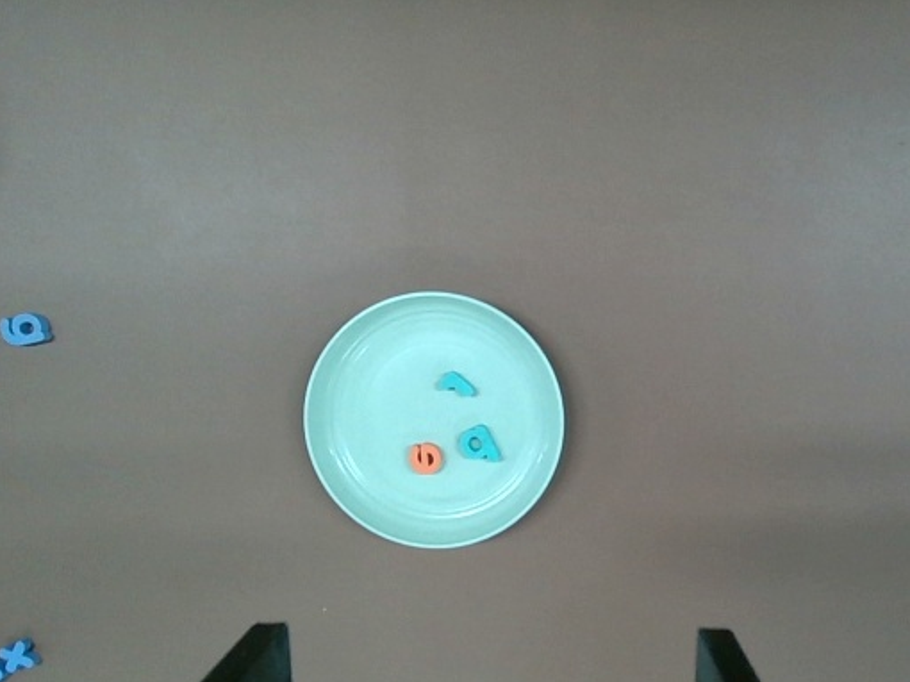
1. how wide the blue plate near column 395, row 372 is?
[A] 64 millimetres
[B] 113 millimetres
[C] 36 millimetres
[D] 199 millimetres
D
